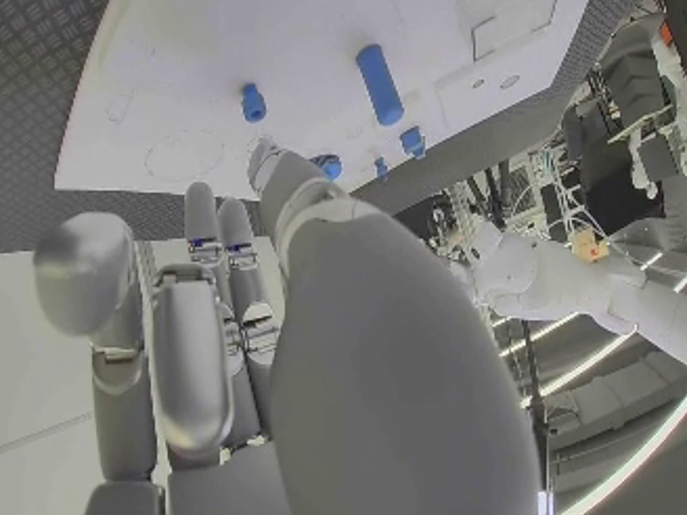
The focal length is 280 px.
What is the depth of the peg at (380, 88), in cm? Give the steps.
Actual span ≈ 4.4 cm
Edge pixels: (366, 46), (393, 123)
Apparent span = √((393 - 366)² + (123 - 46)²) = 82 px
Depth = focal length · actual span / apparent span = 280 · 4.4 / 82 = 15.0 cm
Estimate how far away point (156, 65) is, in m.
0.114
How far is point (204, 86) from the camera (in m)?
0.143
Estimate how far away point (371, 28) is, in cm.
14.0
